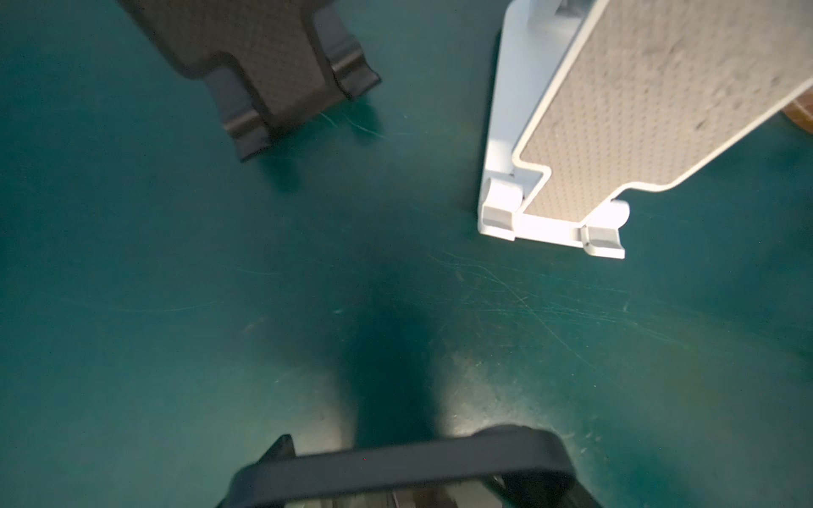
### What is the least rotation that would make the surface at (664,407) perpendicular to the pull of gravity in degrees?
Approximately 0°.

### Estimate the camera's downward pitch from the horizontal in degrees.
Approximately 84°.

